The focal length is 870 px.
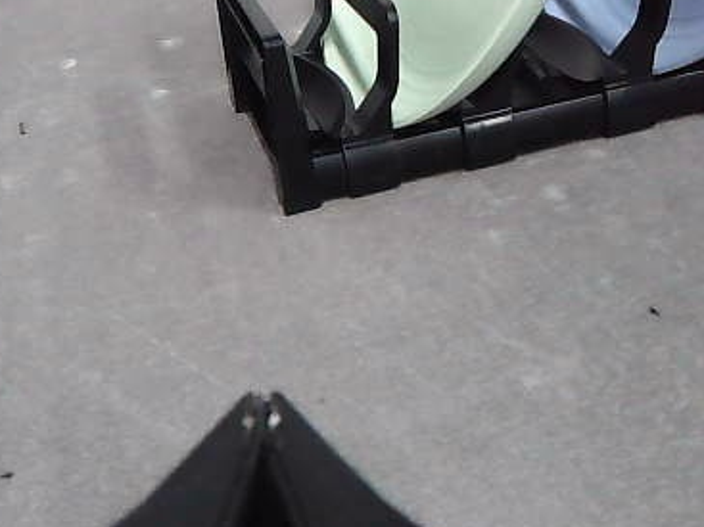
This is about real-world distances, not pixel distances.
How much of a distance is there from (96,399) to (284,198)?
0.407 ft

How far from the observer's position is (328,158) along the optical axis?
36.8 cm

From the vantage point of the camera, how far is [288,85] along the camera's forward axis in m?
0.34

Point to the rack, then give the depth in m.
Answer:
[286, 123], 0.352 m

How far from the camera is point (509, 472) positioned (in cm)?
25.2

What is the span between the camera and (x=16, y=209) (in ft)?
1.25

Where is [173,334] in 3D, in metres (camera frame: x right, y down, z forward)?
(-0.064, 0.026, 0.308)

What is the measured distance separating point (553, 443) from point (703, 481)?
0.04m

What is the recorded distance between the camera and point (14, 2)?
60.7 cm

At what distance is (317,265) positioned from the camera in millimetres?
336

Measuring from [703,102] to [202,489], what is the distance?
36.9 centimetres

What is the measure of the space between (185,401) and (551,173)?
0.19m

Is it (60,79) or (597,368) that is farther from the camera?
(60,79)

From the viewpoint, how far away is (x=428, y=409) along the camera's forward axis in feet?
0.90

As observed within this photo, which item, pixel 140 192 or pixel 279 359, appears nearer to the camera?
pixel 279 359

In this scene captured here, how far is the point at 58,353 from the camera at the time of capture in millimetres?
303

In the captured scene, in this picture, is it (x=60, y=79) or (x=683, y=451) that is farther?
(x=60, y=79)

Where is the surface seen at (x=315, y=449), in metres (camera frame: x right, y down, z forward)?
(-0.005, 0.023, 0.110)
